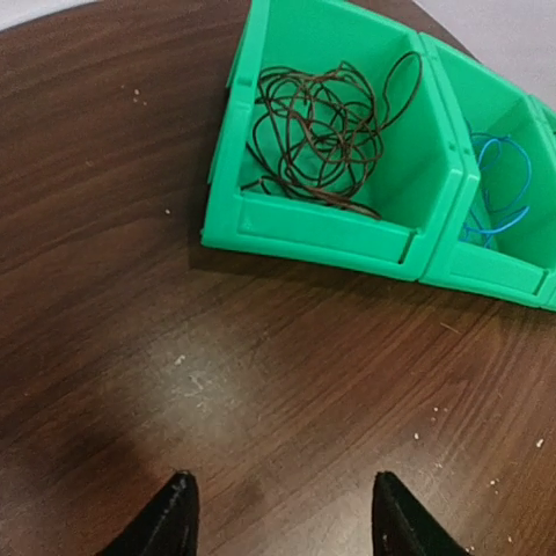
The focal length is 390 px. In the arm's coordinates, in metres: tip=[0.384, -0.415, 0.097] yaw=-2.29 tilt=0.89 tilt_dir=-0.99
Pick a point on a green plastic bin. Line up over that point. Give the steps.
Green plastic bin: pixel (308, 35)
Spot straight below the gripper: (226, 472)
Error right in the image ≈ 0.025 m
Error up in the image ≈ 0.268 m
Image right, in the arm's axes = (cos(yaw), sin(yaw)) = (cos(-2.29), sin(-2.29)) = (-0.659, -0.752)
Image up, in the arm's axes = (-sin(yaw), cos(yaw)) = (0.752, -0.659)
Move = error right · image right + error up · image up = 0.025 · (-0.659, -0.752) + 0.268 · (0.752, -0.659) = (0.185, -0.195) m
Goal = tip + move = (0.384, -0.415) + (0.185, -0.195) = (0.569, -0.610) m
Distance to move = √(0.185² + (-0.195)²) = 0.269 m
Lined up already (within 0.02 m)? 0.269 ≥ 0.02, so no
